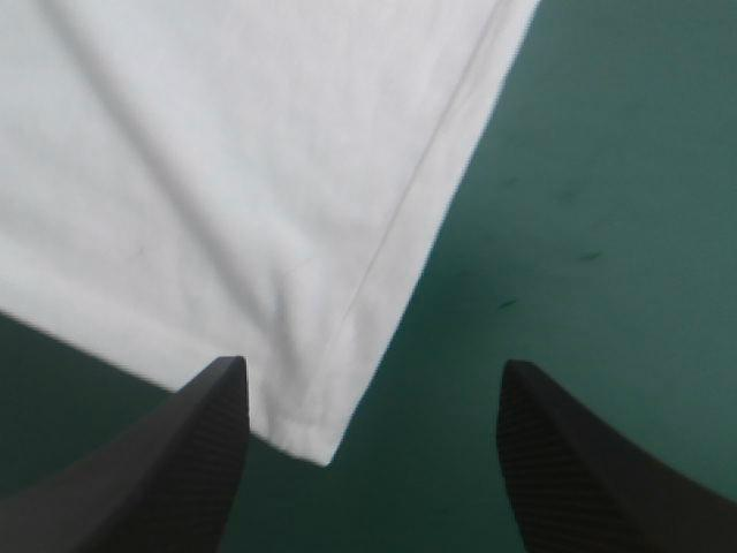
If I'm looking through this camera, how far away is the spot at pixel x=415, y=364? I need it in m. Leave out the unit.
0.205
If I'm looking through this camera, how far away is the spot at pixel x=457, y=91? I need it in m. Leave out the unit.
0.190
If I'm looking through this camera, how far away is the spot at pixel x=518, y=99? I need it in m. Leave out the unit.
0.190
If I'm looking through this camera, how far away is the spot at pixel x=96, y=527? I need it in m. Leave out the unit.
0.062
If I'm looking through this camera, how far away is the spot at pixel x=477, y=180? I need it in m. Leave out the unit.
0.195
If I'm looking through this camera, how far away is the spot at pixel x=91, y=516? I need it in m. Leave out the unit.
0.065
